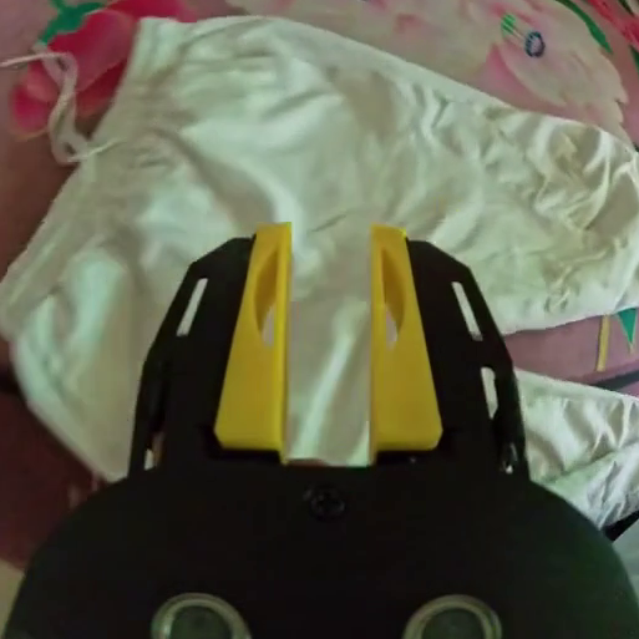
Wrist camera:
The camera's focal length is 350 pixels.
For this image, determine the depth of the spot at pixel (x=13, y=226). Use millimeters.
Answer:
around 230 millimeters
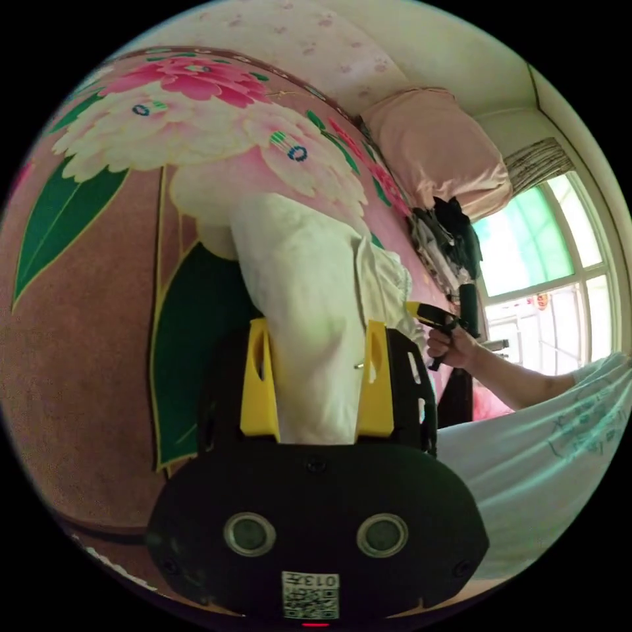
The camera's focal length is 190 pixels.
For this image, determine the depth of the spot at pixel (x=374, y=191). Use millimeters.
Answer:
around 547 millimeters
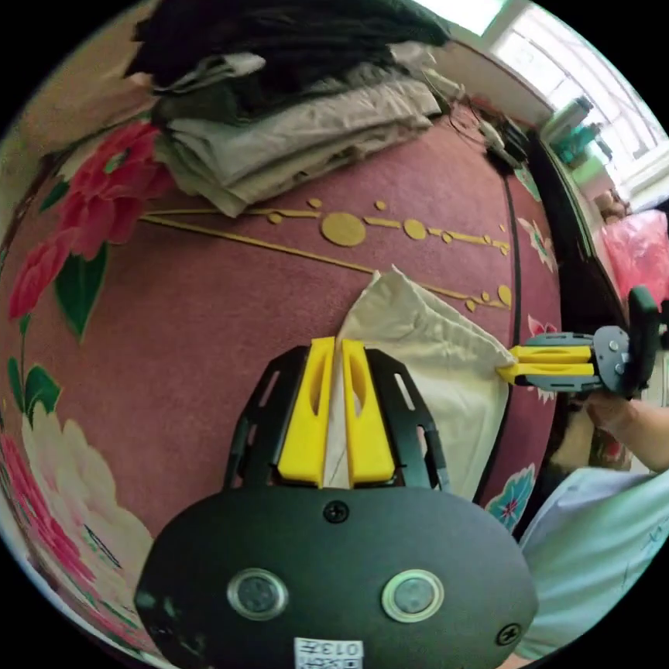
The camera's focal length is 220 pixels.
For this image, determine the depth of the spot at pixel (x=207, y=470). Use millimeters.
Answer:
around 161 millimeters
